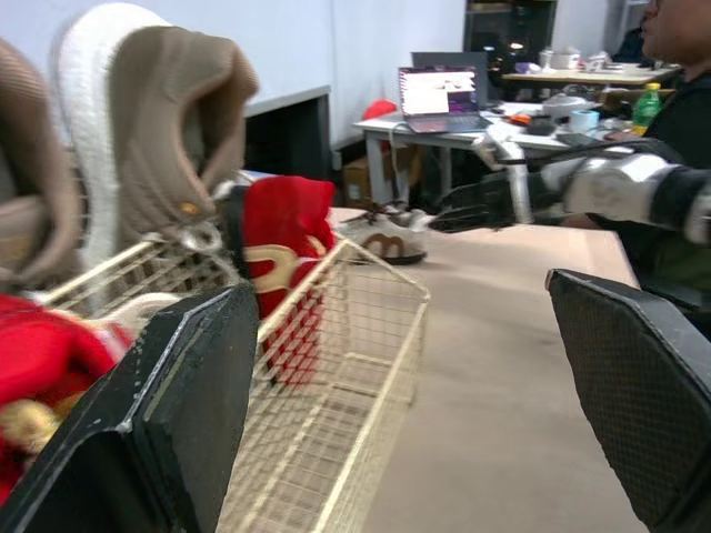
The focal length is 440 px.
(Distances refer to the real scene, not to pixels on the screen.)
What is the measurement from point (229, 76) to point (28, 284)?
0.158 m

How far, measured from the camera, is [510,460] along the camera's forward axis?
316mm

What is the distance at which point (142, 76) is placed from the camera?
0.242 m

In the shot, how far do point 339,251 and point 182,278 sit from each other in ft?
0.345

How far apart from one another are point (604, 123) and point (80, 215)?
1468mm

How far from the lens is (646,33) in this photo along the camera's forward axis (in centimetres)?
88.2

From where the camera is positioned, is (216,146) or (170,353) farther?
(216,146)

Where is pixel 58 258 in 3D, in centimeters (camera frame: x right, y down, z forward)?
(-13.3, -0.2, 19.0)

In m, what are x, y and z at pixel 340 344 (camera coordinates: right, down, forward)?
(-0.018, 0.081, 0.431)

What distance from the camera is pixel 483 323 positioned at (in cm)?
46.5

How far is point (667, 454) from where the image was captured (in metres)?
0.063

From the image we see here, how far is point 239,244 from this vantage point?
28.0 centimetres

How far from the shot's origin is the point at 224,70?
0.804 ft

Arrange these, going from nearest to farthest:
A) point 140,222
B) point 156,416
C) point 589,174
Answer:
point 156,416 < point 140,222 < point 589,174

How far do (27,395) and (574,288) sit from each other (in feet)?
0.473

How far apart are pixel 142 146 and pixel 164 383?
0.218m

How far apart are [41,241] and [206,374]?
167 mm

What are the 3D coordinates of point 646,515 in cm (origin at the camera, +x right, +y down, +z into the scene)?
(4.5, 4.0, 6.8)

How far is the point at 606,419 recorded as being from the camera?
7.8 centimetres

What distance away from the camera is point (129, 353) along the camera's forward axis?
0.210 ft

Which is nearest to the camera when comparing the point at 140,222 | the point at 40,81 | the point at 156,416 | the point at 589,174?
the point at 156,416

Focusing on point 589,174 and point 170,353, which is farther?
point 589,174
